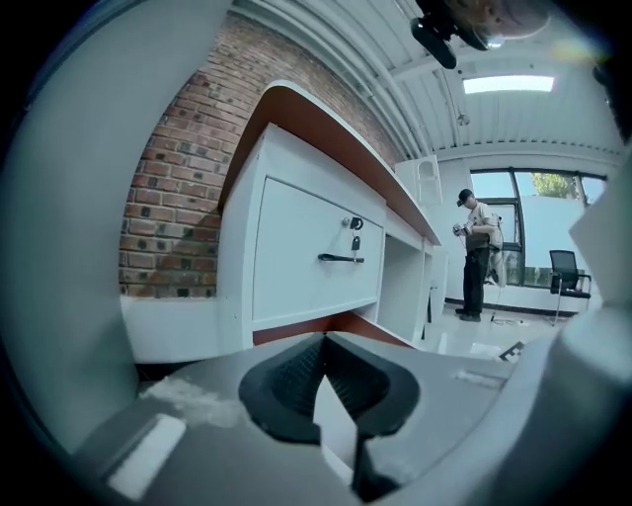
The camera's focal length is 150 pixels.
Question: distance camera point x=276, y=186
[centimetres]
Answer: 17.0

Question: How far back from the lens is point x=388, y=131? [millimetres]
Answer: 1710

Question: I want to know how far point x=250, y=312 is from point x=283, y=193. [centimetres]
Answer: 15.2

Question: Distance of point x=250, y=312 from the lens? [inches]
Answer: 6.2

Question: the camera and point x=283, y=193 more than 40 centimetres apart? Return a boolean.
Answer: False

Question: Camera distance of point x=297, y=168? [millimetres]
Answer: 187

